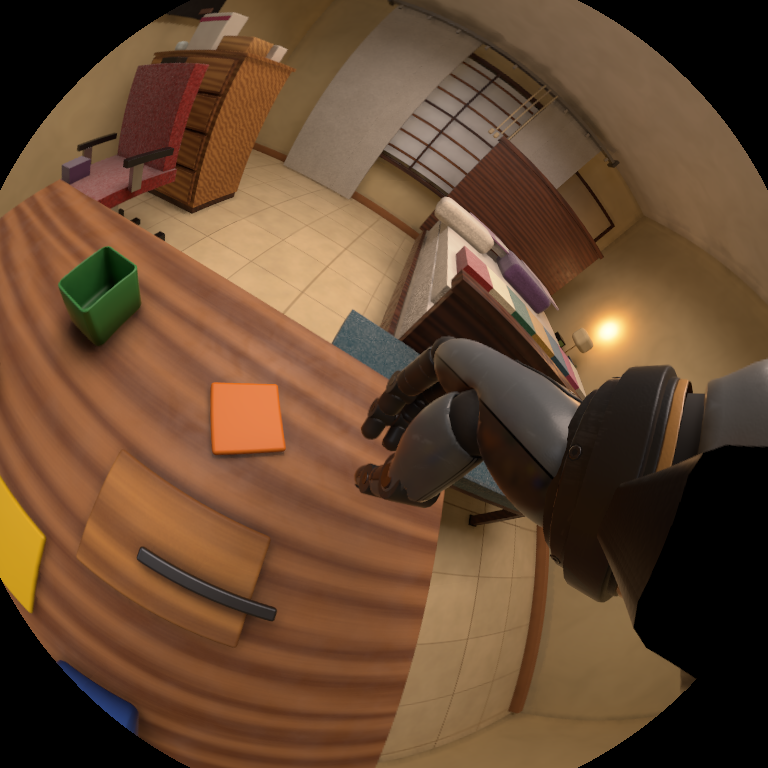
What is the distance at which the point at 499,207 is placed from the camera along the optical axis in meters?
2.045

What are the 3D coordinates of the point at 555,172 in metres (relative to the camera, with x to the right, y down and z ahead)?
(1.995, -2.461, 1.817)

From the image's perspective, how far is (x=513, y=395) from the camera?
6.9 cm

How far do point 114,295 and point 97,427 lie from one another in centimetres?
12.9

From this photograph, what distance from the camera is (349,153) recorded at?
2.241 m

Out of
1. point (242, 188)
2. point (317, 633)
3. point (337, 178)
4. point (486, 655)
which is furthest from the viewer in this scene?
point (337, 178)

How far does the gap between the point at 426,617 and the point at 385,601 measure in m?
1.203

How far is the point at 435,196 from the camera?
272.6 centimetres

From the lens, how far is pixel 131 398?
0.545 feet

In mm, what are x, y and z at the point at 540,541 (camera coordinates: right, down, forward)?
(1320, 1328, 1624)

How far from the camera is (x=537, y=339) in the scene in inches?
50.44

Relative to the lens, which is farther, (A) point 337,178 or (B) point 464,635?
(A) point 337,178

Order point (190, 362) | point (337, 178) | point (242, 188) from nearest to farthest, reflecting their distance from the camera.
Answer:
point (190, 362), point (242, 188), point (337, 178)

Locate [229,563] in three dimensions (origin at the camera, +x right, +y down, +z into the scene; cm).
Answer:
(-12.8, 14.8, 15.1)

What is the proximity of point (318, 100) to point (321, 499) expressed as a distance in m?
4.201

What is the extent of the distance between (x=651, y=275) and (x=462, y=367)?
3603mm

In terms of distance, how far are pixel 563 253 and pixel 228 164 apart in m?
3.331

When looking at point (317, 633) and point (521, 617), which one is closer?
point (317, 633)

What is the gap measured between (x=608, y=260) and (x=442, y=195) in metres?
2.453

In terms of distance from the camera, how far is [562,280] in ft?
7.862

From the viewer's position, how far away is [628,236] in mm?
2023

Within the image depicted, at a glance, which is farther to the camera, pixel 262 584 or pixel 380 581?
pixel 380 581

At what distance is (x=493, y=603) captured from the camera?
1148 mm
